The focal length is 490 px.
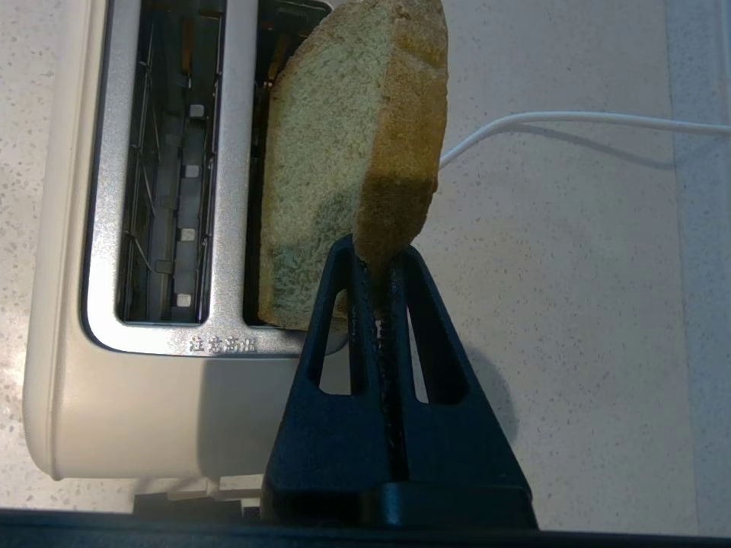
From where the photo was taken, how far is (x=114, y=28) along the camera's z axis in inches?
6.44

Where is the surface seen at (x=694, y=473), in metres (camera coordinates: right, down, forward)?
(0.299, 0.182, 0.463)

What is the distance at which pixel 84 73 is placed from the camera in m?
0.158

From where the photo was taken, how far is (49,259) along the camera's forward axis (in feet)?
0.491

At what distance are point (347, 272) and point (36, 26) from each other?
320mm

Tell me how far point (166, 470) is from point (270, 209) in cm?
9.7

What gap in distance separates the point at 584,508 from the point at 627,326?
16.2 cm

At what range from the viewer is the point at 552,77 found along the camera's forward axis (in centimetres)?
44.4

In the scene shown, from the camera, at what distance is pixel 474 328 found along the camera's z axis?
15.61 inches

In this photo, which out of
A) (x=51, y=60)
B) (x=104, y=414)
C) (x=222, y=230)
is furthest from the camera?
(x=51, y=60)

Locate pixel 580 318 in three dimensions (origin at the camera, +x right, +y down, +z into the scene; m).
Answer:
(0.185, 0.039, 0.436)

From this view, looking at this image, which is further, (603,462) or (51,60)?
(603,462)

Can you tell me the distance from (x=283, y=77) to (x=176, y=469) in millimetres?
146

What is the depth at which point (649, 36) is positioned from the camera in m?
0.491

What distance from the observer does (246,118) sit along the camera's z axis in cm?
17.9

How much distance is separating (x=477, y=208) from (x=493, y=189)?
0.077 ft

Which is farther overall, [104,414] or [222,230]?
[222,230]

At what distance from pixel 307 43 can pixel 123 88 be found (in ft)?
0.217

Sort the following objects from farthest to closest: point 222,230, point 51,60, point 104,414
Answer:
point 51,60, point 222,230, point 104,414

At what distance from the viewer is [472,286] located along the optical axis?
400mm

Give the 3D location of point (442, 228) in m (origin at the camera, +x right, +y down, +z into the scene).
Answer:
(0.060, -0.036, 0.396)

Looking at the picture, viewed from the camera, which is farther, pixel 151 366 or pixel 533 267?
pixel 533 267

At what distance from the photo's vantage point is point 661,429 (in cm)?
45.6
